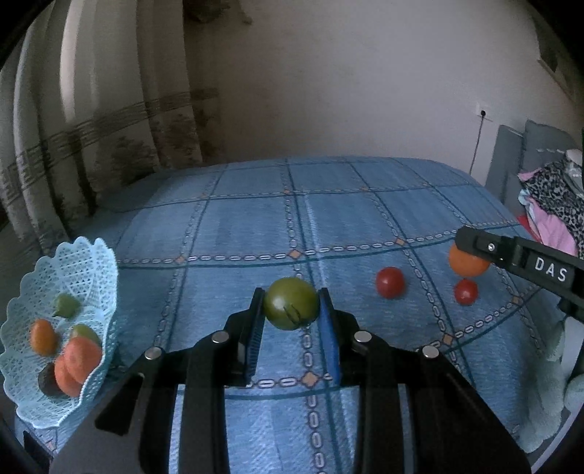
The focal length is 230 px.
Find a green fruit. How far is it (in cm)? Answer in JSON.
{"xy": [291, 302], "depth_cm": 10.7}
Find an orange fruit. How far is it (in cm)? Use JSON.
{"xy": [465, 264], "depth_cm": 13.3}
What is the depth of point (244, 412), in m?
0.119
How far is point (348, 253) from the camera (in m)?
0.237
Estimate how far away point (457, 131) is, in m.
0.938
